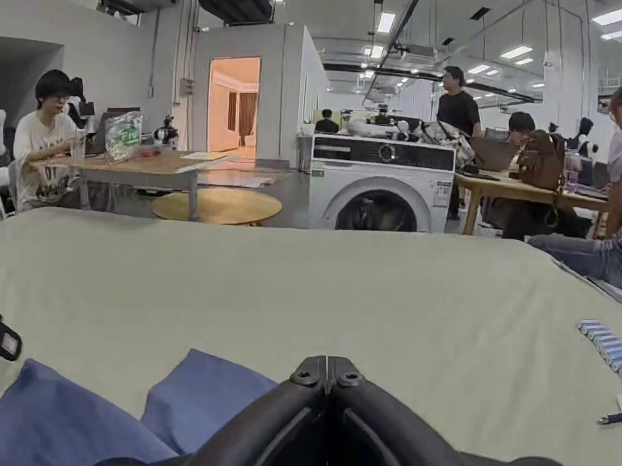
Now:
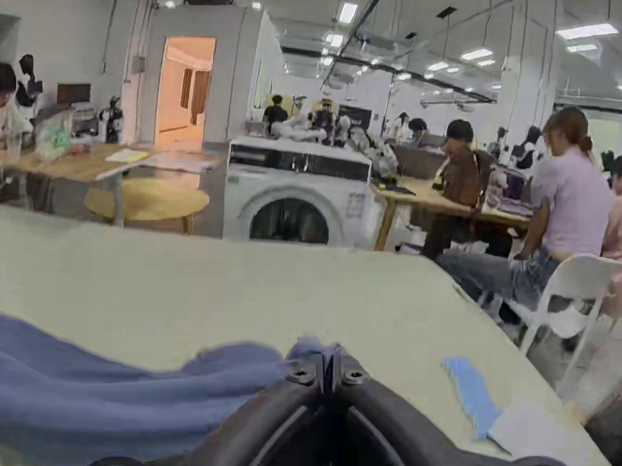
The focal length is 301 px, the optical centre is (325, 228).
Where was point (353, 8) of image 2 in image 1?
[390, 17]
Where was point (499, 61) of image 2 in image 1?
[538, 58]
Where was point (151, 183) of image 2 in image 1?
[218, 192]
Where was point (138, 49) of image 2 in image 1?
[184, 72]
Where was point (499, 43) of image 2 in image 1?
[537, 38]
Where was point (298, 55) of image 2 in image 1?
[339, 71]
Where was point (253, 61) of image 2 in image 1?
[299, 77]
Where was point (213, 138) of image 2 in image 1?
[266, 155]
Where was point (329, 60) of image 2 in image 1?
[370, 73]
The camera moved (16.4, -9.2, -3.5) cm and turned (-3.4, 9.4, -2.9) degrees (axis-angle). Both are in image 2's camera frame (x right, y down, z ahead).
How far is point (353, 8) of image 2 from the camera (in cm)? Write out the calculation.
Match in image 1: (390, 17)
Lens distortion: too large to triangulate
Estimated depth ≈ 534.2 cm
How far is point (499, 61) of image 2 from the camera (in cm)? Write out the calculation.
Match in image 1: (538, 58)
Lens distortion: too large to triangulate
Estimated depth ≈ 548.0 cm
